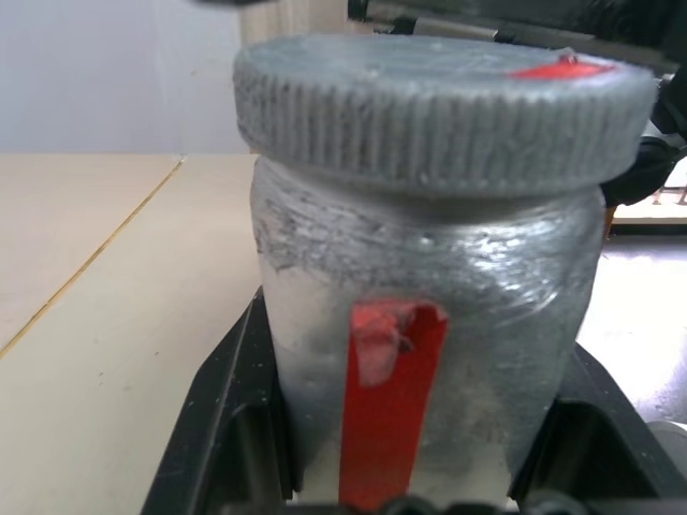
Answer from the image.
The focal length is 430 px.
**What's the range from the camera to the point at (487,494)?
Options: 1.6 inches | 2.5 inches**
2.5 inches

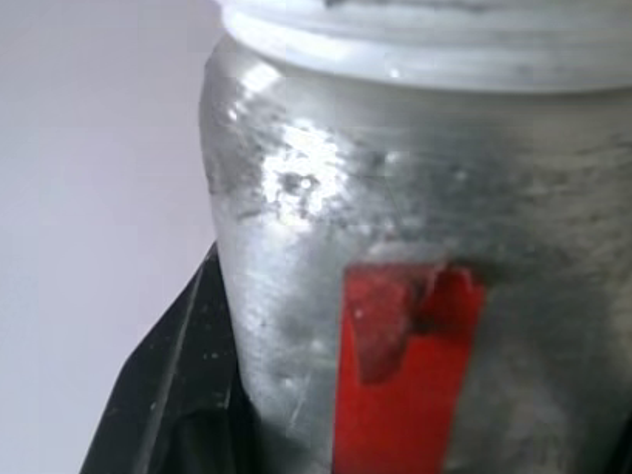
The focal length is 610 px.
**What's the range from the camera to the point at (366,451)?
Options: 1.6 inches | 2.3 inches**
2.3 inches

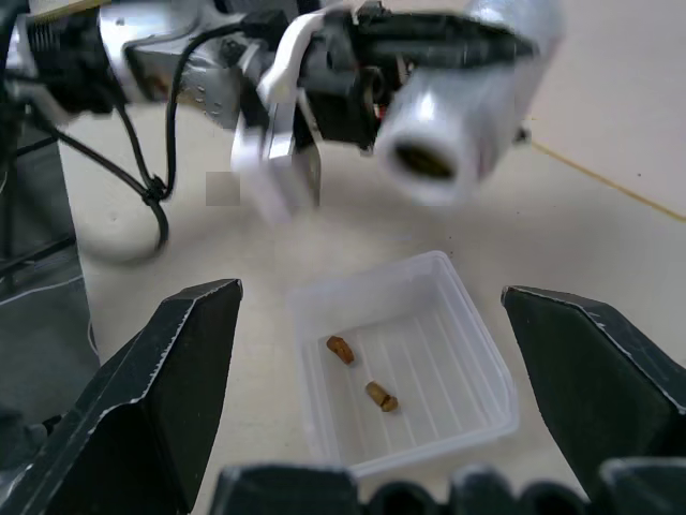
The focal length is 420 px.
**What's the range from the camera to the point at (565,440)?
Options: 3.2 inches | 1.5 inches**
3.2 inches

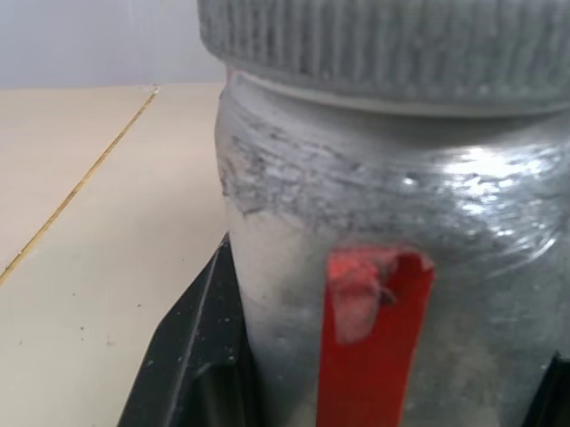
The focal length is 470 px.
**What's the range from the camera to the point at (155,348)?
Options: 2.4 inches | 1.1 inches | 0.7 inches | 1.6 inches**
2.4 inches

